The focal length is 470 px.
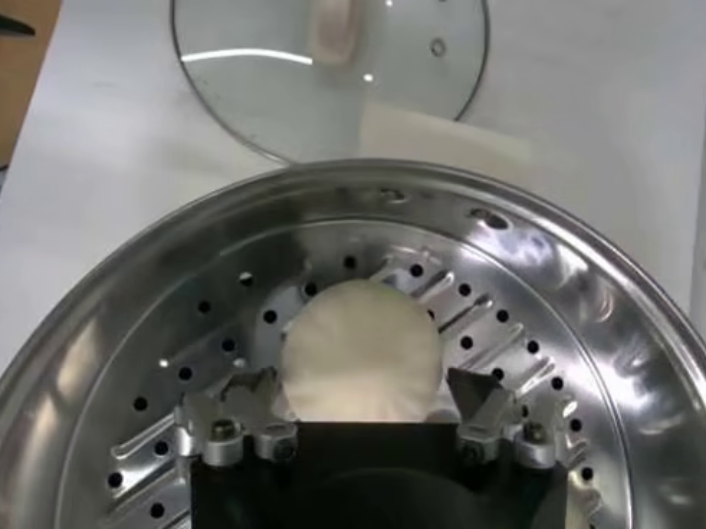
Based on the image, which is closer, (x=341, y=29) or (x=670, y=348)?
(x=670, y=348)

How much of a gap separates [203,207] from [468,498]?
4.89 inches

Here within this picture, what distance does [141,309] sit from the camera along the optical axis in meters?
0.209

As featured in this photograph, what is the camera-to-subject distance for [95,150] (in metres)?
0.384

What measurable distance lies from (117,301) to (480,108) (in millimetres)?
363

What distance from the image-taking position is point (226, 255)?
0.224m

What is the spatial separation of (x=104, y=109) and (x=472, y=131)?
0.320 m

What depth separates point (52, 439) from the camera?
0.185 metres

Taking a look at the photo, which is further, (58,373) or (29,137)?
(29,137)

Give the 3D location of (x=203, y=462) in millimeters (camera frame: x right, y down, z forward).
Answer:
(-46, 60, 142)

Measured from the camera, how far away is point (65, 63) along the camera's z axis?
1.286 ft

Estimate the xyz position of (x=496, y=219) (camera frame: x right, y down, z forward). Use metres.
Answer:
(0.061, -0.019, 0.203)

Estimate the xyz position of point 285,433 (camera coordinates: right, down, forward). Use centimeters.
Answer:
(-2.1, 5.3, 14.7)

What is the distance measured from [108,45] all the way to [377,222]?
0.323 meters

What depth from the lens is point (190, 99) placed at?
1.312ft

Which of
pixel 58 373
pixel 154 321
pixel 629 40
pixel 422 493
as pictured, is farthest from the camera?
pixel 629 40

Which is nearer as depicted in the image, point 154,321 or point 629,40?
point 154,321

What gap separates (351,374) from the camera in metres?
0.199

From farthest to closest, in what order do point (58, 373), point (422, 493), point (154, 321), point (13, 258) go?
point (13, 258) > point (154, 321) > point (58, 373) > point (422, 493)

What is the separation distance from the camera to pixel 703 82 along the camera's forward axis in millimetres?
465

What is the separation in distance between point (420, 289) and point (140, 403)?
149 millimetres

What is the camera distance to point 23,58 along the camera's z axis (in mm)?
1086

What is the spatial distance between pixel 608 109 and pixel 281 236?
0.374 meters
